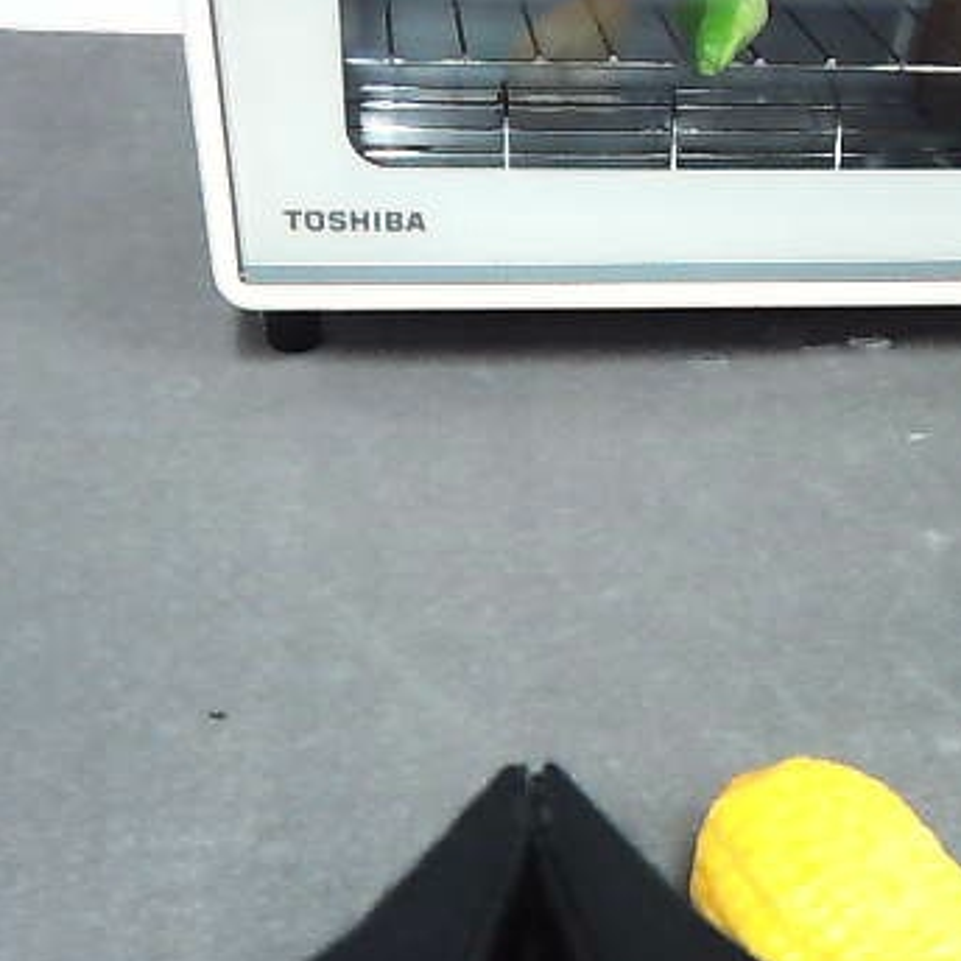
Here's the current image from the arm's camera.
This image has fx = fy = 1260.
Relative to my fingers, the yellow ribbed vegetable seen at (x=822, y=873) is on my right.
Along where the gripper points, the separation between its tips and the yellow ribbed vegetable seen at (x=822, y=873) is 71mm.
